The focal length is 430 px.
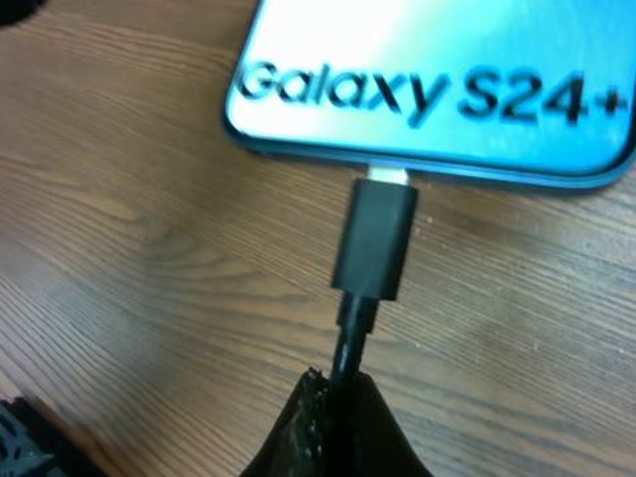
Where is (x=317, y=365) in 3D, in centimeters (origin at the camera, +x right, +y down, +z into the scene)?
(0.0, 8.7, 29.8)

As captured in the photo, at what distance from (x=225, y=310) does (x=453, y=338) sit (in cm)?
17.3

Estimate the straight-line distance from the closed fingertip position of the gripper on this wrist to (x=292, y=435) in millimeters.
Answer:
32

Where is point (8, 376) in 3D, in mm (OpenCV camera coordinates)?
(-303, 136, 442)

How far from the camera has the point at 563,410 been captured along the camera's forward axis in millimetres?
229

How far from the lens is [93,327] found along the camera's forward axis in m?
0.399

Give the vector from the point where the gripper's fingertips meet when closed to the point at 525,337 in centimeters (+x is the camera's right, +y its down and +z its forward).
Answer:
(11.5, 2.3, 14.8)

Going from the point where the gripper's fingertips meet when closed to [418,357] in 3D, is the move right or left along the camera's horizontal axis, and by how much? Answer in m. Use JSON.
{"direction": "right", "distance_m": 0.057}

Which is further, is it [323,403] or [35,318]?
[35,318]

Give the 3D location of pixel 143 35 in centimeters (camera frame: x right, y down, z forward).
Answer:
(-17.2, -20.1, 43.5)

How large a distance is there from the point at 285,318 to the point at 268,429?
3.10 inches

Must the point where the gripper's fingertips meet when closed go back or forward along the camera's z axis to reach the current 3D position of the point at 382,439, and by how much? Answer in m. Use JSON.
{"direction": "back", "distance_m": 0.032}

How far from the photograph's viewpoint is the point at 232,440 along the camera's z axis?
318mm

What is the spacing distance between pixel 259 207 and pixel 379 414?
0.919ft

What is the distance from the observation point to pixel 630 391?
0.710 ft

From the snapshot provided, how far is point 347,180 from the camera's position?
1.014 ft

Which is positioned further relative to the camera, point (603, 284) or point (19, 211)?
point (19, 211)

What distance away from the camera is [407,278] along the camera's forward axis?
28.0 centimetres

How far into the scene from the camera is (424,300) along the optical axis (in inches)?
10.71

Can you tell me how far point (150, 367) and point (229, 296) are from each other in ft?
0.314

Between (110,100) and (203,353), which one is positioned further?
(110,100)

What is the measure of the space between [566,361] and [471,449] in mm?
76

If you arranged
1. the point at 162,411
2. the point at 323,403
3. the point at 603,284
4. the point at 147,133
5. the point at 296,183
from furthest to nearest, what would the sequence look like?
the point at 147,133 → the point at 162,411 → the point at 296,183 → the point at 603,284 → the point at 323,403

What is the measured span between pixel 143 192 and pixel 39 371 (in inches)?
7.87

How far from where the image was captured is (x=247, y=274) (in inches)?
13.19

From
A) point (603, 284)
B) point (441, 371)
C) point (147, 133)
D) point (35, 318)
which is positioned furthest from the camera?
point (35, 318)

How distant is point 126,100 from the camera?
1.409 ft
